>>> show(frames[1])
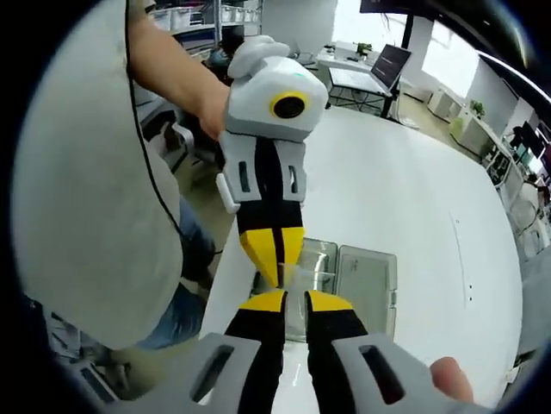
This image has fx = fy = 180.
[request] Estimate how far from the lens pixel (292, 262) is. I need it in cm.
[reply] 13.7
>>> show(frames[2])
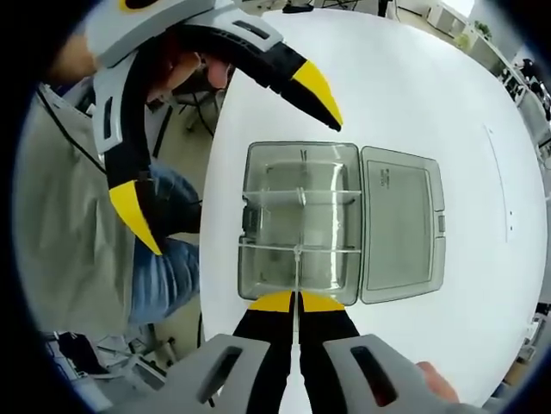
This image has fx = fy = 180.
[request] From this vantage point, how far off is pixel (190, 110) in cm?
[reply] 116.2
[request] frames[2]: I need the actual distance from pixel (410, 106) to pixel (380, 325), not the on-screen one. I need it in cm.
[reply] 34.0
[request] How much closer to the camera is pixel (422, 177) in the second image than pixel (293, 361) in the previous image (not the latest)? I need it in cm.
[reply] 2.8
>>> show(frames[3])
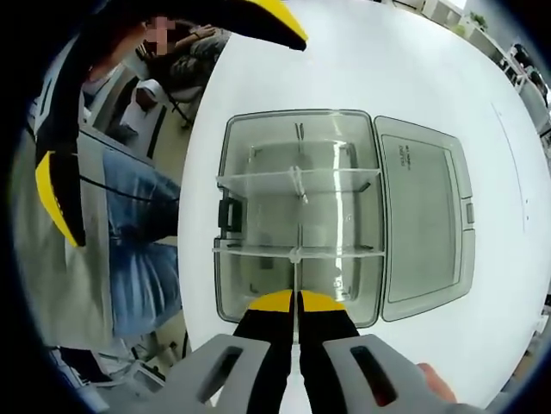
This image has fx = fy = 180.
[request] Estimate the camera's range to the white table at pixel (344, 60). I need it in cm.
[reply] 18.4
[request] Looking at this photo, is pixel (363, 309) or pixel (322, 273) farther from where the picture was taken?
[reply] pixel (322, 273)
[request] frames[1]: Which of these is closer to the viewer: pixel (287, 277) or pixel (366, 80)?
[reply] pixel (287, 277)
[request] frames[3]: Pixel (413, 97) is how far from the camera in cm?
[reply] 16.5
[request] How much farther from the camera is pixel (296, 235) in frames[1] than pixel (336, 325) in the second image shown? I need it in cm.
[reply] 7.6
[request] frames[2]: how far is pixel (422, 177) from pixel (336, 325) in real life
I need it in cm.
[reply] 21.3
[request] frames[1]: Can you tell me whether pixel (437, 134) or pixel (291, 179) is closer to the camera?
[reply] pixel (291, 179)
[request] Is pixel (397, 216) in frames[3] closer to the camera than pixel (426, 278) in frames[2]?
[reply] yes
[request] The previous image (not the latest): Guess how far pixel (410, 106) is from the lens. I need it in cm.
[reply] 22.1
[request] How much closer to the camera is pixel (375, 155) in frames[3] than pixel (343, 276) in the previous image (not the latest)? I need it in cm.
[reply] 7.4
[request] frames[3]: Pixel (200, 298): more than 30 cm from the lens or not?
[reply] no
